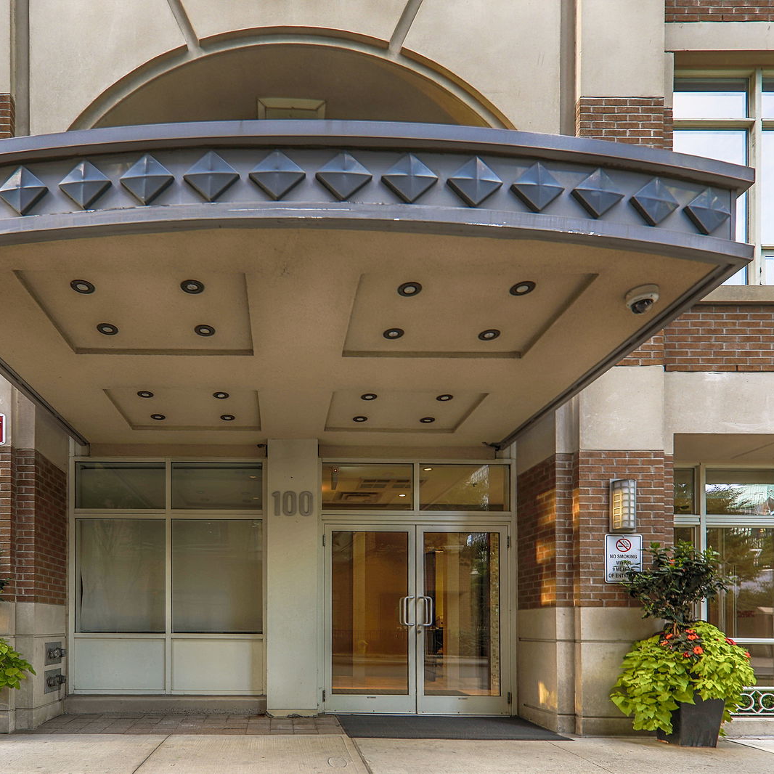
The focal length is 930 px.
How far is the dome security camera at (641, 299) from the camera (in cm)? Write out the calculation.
Endpoints: (624, 297), (659, 297)
Real span ≈ 24.7 cm
Apparent span = 659 - 624 = 35 px
Distance = focal length · real span / apparent span = 930 · 24.7 / 35 = 656.3 cm
